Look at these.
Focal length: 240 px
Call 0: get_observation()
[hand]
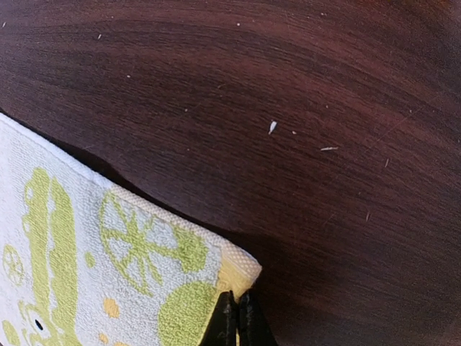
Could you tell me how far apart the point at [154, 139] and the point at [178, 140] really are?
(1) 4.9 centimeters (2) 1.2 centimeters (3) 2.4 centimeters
2
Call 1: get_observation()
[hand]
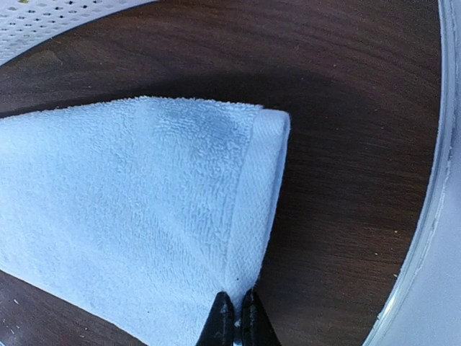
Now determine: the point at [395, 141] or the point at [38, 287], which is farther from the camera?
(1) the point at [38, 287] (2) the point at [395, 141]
1
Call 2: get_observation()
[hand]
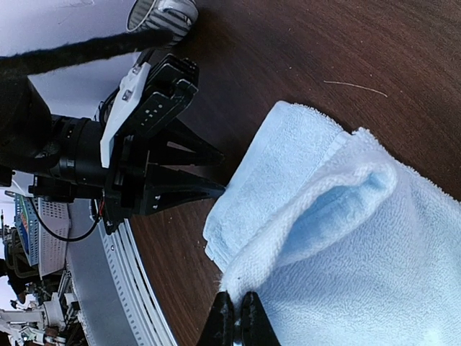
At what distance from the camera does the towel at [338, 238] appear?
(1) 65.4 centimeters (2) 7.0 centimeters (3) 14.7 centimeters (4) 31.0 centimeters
3
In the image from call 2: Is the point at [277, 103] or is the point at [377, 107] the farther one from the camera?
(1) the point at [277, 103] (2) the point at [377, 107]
1
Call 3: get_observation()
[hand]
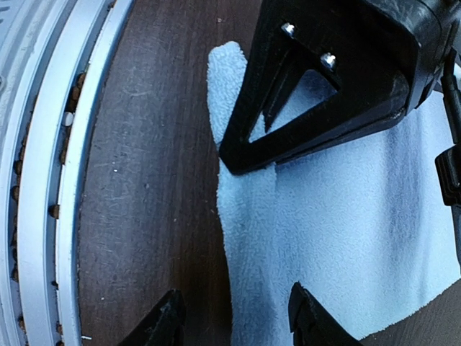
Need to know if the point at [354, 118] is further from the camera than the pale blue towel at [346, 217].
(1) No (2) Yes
1
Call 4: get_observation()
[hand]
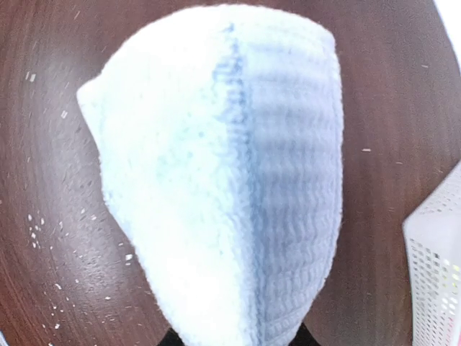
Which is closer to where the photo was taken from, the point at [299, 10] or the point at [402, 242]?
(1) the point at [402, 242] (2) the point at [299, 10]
2
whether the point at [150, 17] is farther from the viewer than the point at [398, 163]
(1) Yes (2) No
2
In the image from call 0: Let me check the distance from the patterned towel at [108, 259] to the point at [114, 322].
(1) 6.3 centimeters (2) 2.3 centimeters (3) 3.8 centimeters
3
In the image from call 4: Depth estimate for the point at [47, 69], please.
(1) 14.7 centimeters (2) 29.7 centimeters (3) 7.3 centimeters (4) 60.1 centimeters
1
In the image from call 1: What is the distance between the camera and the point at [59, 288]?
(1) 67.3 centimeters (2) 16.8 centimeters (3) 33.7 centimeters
2
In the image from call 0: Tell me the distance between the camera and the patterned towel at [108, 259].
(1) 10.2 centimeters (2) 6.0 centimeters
1
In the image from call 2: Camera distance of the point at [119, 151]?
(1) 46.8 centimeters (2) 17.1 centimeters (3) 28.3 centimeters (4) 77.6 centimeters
2
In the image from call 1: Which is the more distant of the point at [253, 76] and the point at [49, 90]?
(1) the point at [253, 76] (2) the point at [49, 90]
2
